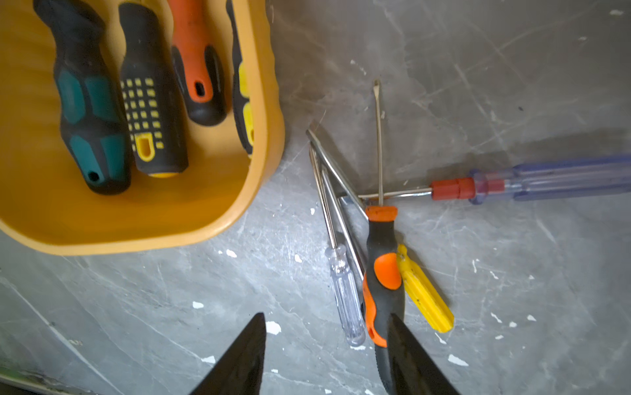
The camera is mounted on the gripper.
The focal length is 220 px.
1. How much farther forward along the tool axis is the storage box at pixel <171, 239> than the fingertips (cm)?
2.2 cm
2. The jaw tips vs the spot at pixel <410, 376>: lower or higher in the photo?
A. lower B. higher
B. higher
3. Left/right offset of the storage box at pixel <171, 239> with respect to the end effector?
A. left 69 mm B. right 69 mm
A. left 69 mm
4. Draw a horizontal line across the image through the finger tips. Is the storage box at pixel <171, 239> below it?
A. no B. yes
A. no
